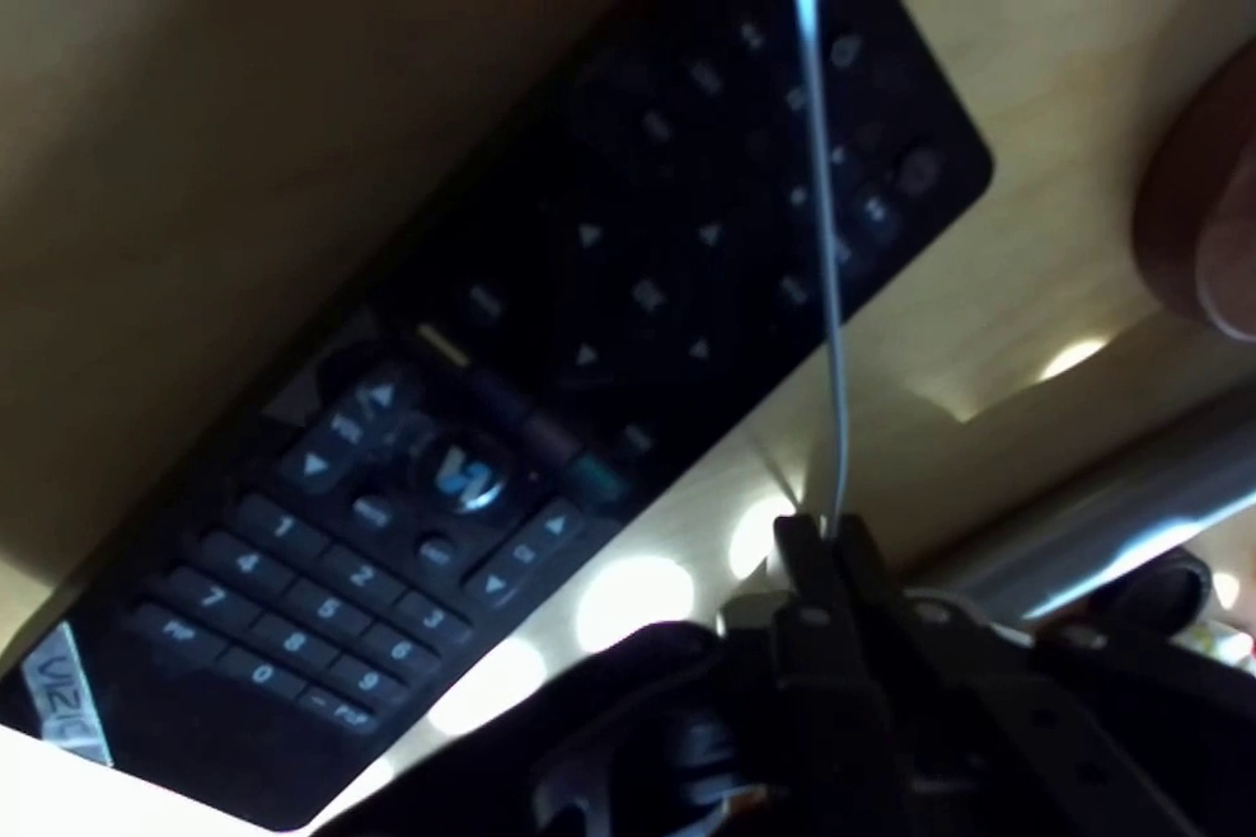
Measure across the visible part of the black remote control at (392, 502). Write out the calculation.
Actual span ≈ 14.2 cm
Endpoints: (124, 771), (804, 93)
Span in pixels = √((804 − 124)² + (771 − 93)²) = 960 px
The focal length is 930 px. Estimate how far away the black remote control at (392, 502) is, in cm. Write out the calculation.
Depth = focal length × actual span / span in pixels = 930 × 14.2 / 960 = 13.8 cm
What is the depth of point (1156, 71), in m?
0.166
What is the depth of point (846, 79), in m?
0.121
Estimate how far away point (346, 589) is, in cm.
14.3
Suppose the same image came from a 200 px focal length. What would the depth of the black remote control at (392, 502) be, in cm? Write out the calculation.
Depth = focal length × actual span / span in pixels = 200 × 14.2 / 960 = 3.0 cm
